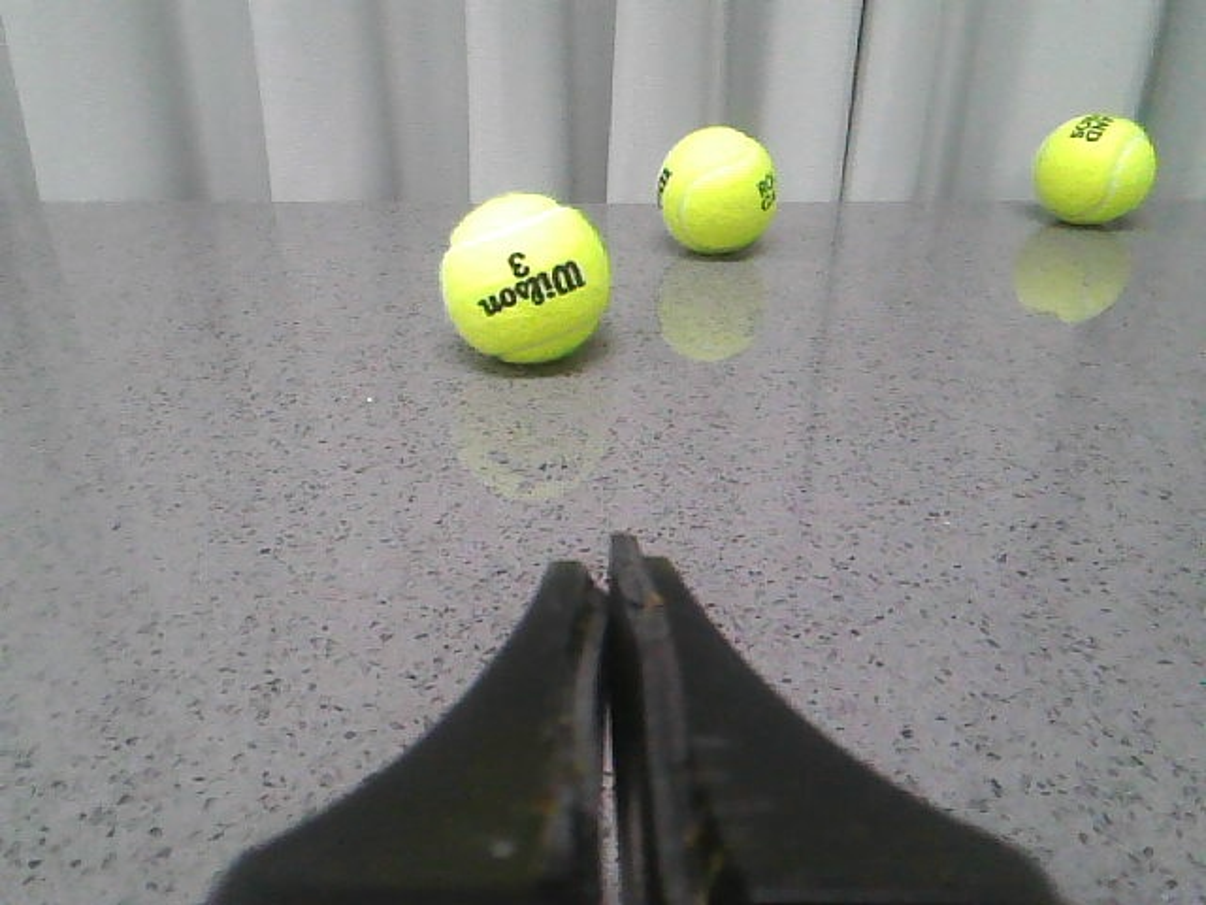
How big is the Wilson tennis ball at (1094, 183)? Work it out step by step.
Real size ≈ 6.5 cm
Edge pixels: (1094, 114), (1094, 223)
Size in the image = 223 - 114 = 109 px
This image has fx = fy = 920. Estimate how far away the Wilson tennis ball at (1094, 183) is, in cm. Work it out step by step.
Distance from the camera = focal length × real size / size in the image = 920 × 6.5 / 109 = 54.9 cm
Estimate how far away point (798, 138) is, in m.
0.639
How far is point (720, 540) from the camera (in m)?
0.272
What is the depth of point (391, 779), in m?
0.070
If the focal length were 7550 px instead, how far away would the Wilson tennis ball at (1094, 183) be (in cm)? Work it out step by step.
Distance from the camera = focal length × real size / size in the image = 7550 × 6.5 / 109 = 450.2 cm
